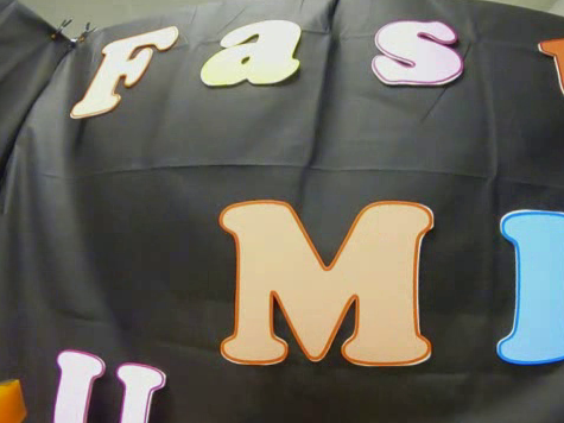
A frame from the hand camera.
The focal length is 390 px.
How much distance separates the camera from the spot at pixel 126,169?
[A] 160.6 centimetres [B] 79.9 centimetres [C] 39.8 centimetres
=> [B]
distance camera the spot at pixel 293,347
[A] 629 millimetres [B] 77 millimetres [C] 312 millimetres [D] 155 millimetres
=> [A]
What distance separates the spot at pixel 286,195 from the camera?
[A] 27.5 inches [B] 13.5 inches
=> [A]
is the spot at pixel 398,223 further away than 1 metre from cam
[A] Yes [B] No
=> [B]
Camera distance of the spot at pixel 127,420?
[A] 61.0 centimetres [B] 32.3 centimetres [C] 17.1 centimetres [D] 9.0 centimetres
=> [A]
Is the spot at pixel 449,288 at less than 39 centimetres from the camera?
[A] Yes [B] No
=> [B]
